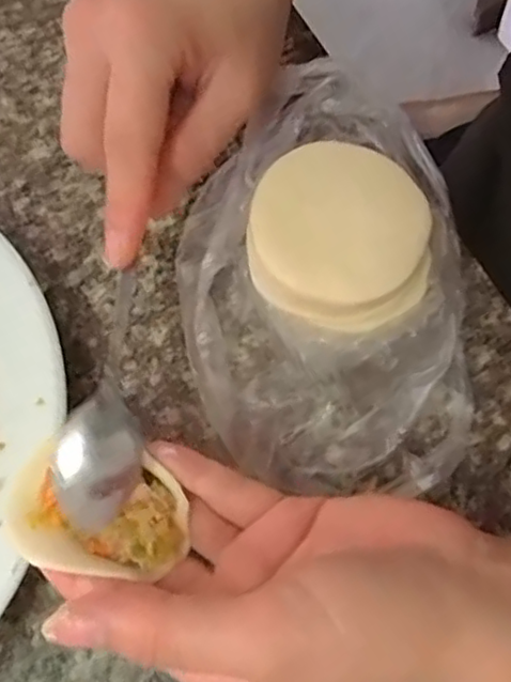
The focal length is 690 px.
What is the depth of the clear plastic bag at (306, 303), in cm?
28.5
